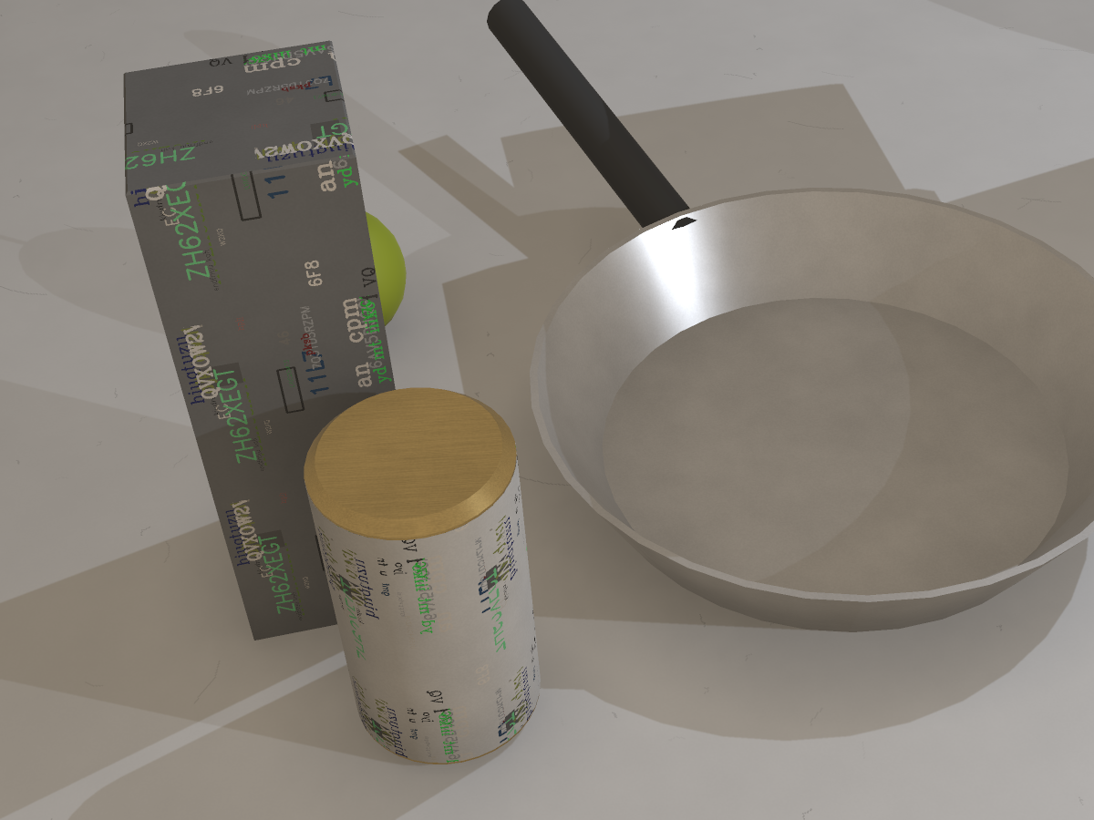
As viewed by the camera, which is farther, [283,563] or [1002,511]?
[1002,511]

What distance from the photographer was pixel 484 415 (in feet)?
1.668

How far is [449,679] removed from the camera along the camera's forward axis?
524 millimetres

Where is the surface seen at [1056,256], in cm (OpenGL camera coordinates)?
(21.1, 6.4, -67.2)

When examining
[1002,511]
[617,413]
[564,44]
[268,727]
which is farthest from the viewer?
[564,44]

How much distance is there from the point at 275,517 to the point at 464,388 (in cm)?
15.7

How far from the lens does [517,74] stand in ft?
2.921

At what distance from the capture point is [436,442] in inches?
19.72

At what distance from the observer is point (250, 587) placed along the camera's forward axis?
585 millimetres

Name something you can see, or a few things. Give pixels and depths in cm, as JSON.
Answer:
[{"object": "box", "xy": [259, 292], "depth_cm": 50.0}, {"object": "can", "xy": [428, 570], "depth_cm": 48.8}]

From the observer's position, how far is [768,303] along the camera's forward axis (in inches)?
28.55

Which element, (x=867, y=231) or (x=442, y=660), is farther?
(x=867, y=231)

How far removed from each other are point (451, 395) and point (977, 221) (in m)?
0.290

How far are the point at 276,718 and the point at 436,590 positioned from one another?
11.8cm

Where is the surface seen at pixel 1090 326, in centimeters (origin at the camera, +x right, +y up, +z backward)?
(22.0, 3.4, -65.5)

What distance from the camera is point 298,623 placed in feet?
1.978

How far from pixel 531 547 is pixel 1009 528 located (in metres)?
0.183

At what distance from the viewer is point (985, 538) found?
0.615 metres
